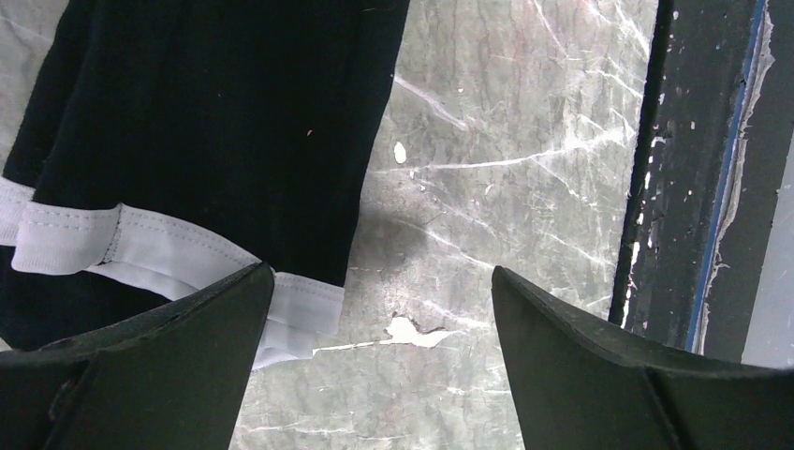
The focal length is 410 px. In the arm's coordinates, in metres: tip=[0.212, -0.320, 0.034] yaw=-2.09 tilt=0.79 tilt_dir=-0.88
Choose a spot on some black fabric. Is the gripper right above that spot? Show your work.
Black fabric: at (205, 112)
Spot straight below the gripper: (362, 259)
Error right in the picture ≈ -0.056 m
Error up in the picture ≈ 0.056 m
Picture right, in the arm's axes = (cos(yaw), sin(yaw)) = (cos(-2.09), sin(-2.09)) = (-0.496, -0.868)
Picture up, in the arm's axes = (-sin(yaw), cos(yaw)) = (0.868, -0.496)
Move = error right * picture right + error up * picture up = -0.056 * (-0.496, -0.868) + 0.056 * (0.868, -0.496) = (0.076, 0.021) m
Target = tip + move = (0.212, -0.320) + (0.076, 0.021) = (0.288, -0.299) m
Distance to move = sqrt(0.076^2 + 0.021^2) = 0.079 m
Lined up (within 0.02 m)? 0.079 >= 0.02, so no
